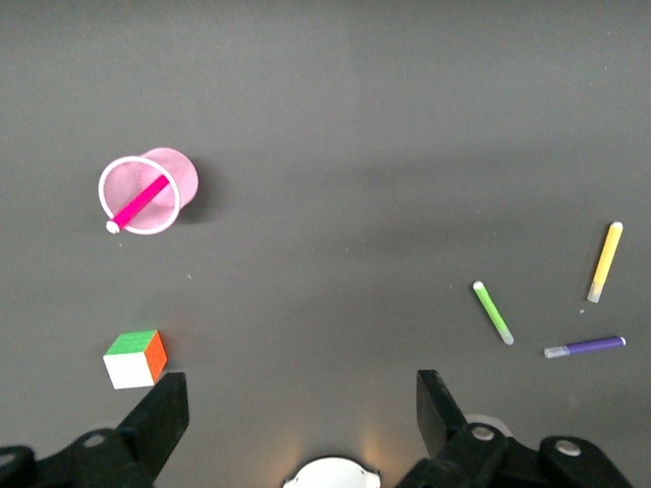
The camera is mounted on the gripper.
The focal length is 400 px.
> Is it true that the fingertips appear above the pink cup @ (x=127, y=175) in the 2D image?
No.
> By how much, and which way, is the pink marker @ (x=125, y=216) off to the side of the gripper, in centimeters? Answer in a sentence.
I need to move sideways to line up with the pink marker @ (x=125, y=216), and the move is 22.3 centimeters to the left.
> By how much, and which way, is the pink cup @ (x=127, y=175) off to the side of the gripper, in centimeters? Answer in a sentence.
I need to move sideways to line up with the pink cup @ (x=127, y=175), and the move is 24.0 centimeters to the left.
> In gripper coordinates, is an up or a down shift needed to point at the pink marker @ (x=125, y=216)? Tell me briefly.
Shift up.
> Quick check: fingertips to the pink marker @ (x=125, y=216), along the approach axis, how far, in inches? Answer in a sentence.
The approach depth from the fingertips to the pink marker @ (x=125, y=216) is about 11.5 inches.
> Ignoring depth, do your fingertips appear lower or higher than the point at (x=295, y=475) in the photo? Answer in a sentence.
In the photo, the fingertips appear higher than the point at (x=295, y=475).
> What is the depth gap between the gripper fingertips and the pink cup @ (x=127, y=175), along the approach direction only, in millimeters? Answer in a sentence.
Projected onto the approach axis, the distance from the fingertips to the pink cup @ (x=127, y=175) comes to 334 millimeters.
